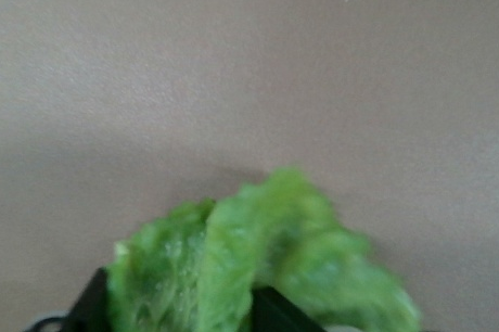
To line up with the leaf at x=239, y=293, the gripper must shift right.
